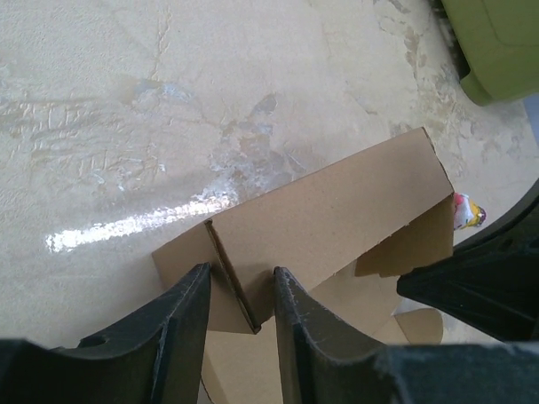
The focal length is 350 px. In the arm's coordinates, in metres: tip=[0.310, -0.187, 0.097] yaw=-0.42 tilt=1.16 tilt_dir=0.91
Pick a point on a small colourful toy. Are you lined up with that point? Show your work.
Small colourful toy: at (469, 213)
Where the gripper would land, going straight down: (241, 273)
Error right in the picture: about 0.285 m
Error up in the picture: about 0.078 m
Picture right, in the arm's axes = (cos(yaw), sin(yaw)) = (cos(-0.42), sin(-0.42)) = (0.913, -0.408)
Picture up, in the arm's axes = (-sin(yaw), cos(yaw)) = (0.408, 0.913)
Move = error right * picture right + error up * picture up = 0.285 * (0.913, -0.408) + 0.078 * (0.408, 0.913) = (0.292, -0.045) m
Goal = tip + move = (0.310, -0.187) + (0.292, -0.045) = (0.602, -0.232) m
Length of the move = sqrt(0.292^2 + (-0.045)^2) = 0.295 m
Lined up (within 0.02 m)? 0.295 >= 0.02, so no
